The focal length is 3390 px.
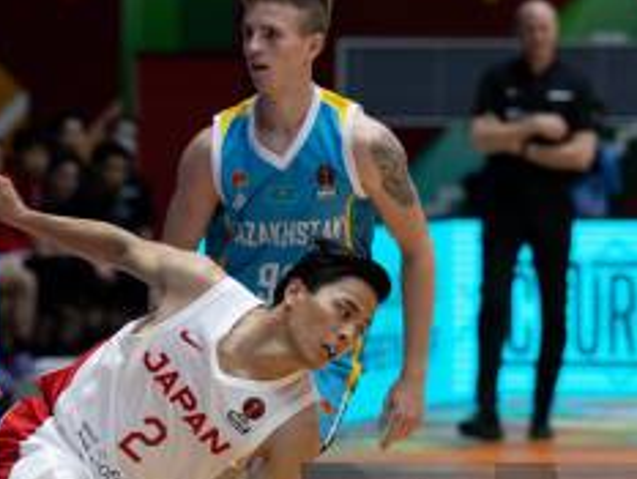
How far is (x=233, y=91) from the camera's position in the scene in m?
25.9

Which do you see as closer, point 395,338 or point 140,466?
point 140,466

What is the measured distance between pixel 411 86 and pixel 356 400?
5.36 m

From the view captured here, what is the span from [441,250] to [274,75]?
40.2 feet

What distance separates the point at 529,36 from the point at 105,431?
407 inches

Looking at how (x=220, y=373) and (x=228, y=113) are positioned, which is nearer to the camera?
(x=220, y=373)

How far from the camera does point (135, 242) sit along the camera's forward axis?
8.34 m

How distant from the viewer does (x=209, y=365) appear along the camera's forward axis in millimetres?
8257

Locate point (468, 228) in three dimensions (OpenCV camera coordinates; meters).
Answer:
(0.98, -0.07, 22.17)

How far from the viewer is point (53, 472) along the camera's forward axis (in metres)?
8.16

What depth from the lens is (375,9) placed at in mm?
26053

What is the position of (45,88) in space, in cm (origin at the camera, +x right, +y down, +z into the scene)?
(-219, -121, 2722)

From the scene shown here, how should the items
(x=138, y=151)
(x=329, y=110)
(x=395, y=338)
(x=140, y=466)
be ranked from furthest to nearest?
(x=138, y=151) → (x=395, y=338) → (x=329, y=110) → (x=140, y=466)

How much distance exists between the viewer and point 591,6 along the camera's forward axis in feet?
85.0

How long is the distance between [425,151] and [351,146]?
15.0 m

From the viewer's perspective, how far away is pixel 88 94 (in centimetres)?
2719

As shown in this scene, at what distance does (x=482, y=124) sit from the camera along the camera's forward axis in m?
18.5

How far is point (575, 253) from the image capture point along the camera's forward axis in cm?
2209

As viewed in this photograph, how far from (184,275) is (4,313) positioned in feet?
36.3

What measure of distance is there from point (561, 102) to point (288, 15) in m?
9.11

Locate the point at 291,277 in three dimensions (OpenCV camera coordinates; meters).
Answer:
(-0.07, 0.09, 8.31)

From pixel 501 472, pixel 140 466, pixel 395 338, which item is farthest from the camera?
pixel 395 338
